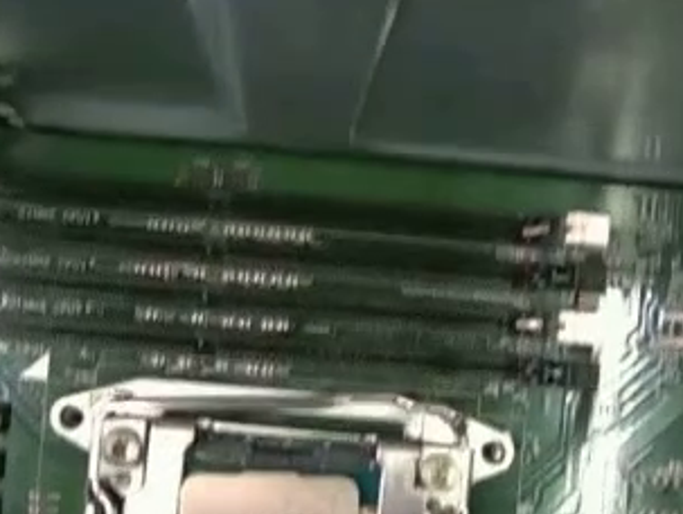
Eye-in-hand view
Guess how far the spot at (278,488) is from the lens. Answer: Somewhere near 18.8 centimetres.
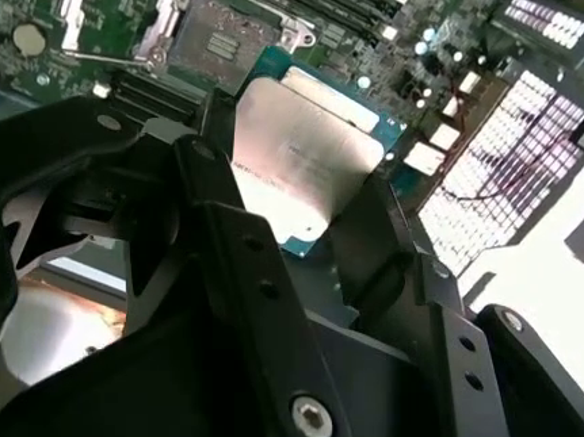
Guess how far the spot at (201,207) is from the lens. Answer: Somewhere near 9.3 centimetres.
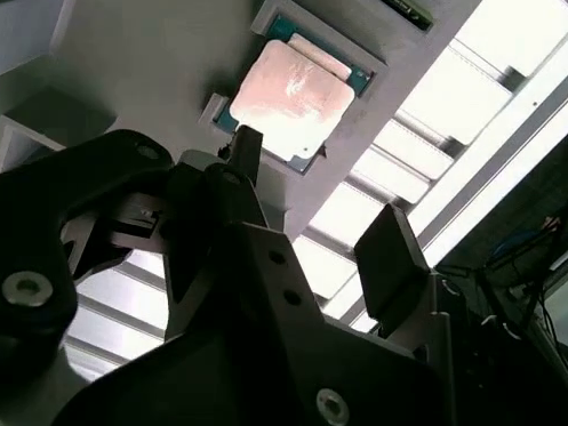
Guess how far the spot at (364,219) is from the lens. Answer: Somewhere near 24.6 centimetres.
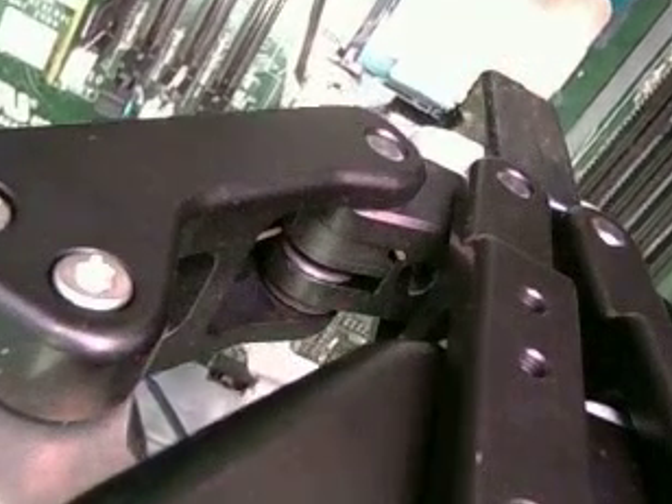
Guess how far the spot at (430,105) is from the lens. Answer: Somewhere near 21.0 centimetres.
